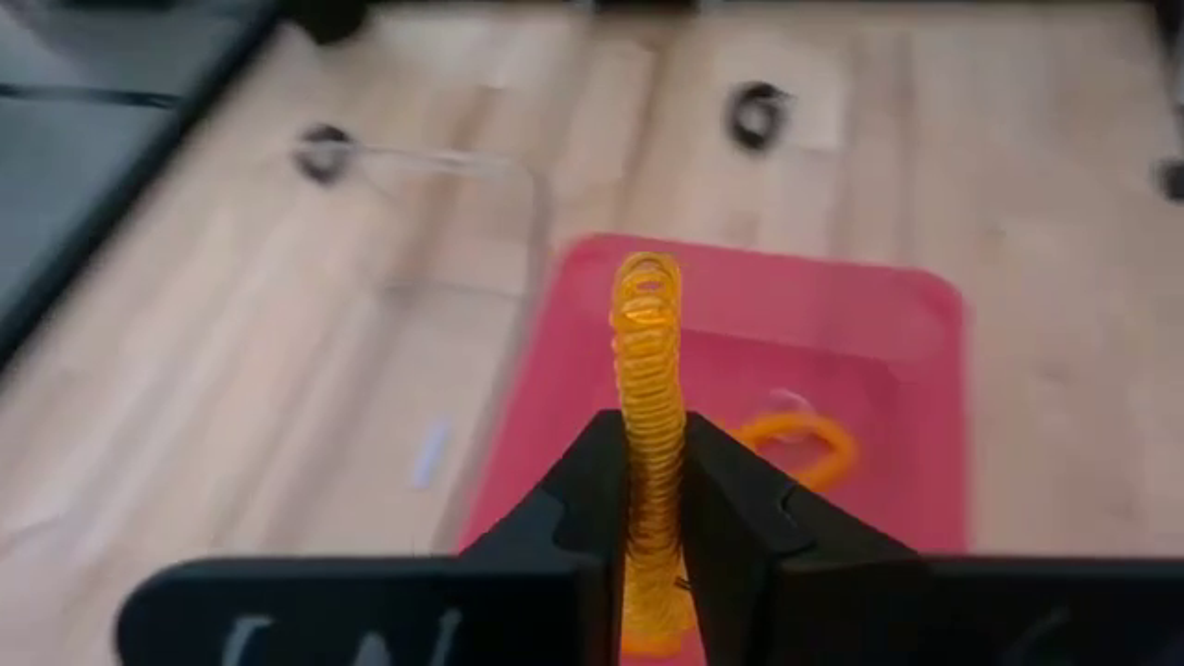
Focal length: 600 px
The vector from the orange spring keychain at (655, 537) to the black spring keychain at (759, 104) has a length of 0.43 m.
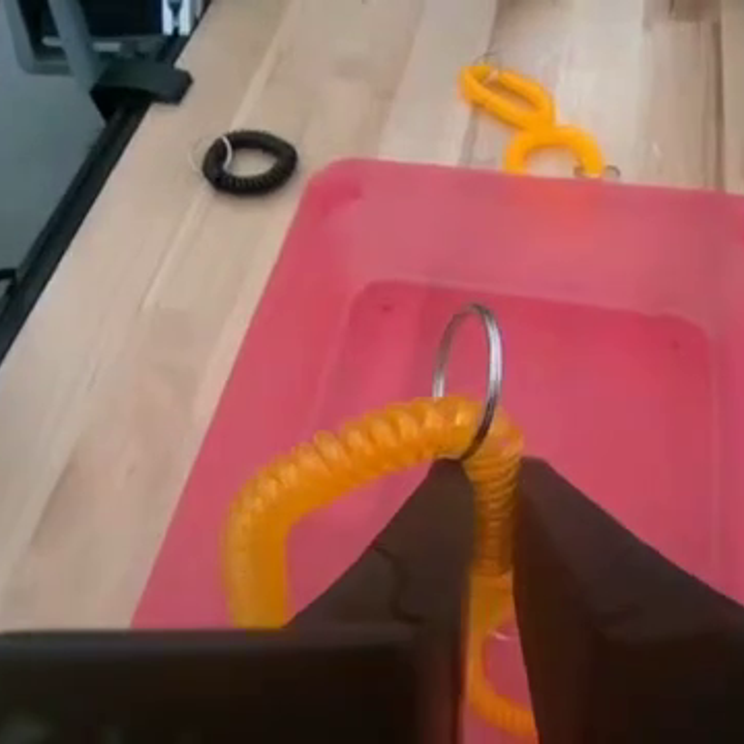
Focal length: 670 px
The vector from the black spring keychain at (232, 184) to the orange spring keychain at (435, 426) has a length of 0.30 m.
